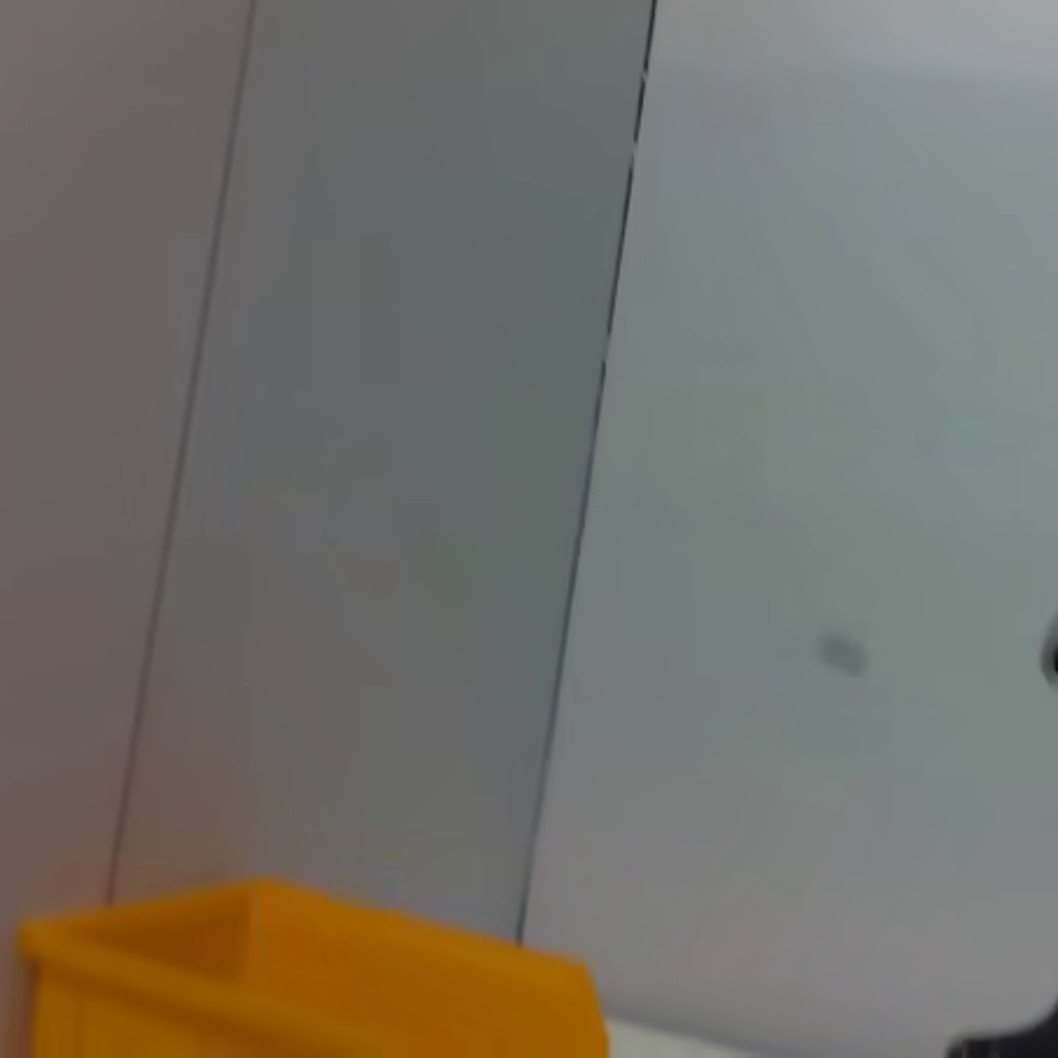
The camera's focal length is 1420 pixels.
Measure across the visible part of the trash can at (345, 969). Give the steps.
Physical span ≈ 22.3 cm
Edge pixels: (29, 969), (586, 969)
Apparent span = 586 - 29 = 557 px
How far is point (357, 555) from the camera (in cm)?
75.2
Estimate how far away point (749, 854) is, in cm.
94.0
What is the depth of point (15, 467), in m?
0.54
